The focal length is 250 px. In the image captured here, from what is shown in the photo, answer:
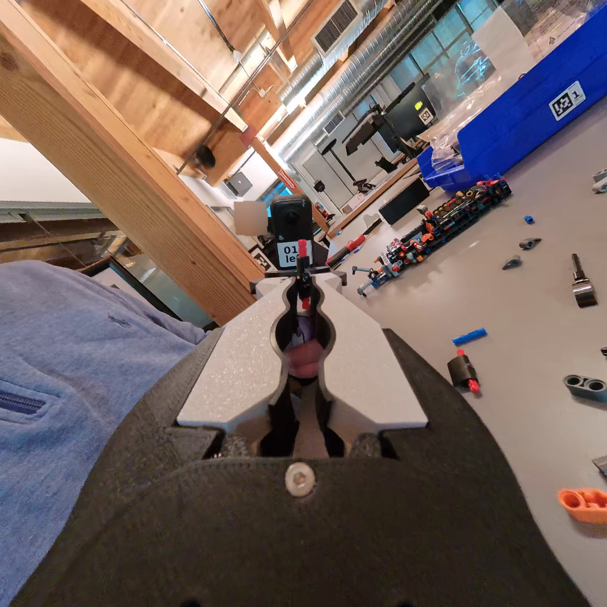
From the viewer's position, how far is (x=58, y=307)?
254 mm

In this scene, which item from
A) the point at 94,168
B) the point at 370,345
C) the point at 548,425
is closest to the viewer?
the point at 370,345

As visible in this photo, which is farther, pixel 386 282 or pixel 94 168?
pixel 94 168

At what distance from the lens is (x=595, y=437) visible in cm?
11.1

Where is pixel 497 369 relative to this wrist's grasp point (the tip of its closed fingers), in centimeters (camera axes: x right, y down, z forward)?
(12.7, 5.8, 1.5)

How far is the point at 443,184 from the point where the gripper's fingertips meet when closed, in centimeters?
53.2

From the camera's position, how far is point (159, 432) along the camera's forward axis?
0.061 metres

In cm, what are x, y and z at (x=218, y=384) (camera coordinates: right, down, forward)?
(-2.4, 2.3, 7.3)

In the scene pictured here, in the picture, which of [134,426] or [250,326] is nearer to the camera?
[134,426]

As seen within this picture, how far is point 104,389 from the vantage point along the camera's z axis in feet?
0.701

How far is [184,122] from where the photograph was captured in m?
3.998

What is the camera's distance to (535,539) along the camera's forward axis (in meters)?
0.045

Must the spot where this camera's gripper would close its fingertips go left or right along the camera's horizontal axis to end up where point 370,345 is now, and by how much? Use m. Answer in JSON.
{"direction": "right", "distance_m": 0.022}

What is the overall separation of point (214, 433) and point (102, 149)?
0.853 meters

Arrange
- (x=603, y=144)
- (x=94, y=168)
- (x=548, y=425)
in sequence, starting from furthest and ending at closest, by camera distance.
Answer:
(x=94, y=168) → (x=603, y=144) → (x=548, y=425)

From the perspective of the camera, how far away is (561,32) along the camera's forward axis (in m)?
0.350

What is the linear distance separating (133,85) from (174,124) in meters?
0.998

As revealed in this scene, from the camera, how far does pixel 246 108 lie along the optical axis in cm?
468.7

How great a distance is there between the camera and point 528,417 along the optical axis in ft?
0.439

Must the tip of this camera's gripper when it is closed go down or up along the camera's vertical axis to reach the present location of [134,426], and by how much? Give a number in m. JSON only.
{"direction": "down", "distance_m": 0.045}

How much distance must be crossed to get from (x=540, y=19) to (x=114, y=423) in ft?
2.253

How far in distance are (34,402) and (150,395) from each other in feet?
0.607

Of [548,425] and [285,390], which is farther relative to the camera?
[548,425]

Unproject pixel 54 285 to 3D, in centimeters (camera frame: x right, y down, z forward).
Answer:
(-27.3, -2.0, 27.9)

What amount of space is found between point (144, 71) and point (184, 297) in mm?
2719

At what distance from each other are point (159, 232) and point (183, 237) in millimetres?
68

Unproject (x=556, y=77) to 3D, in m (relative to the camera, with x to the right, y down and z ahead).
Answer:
(0.361, -0.323, 0.364)
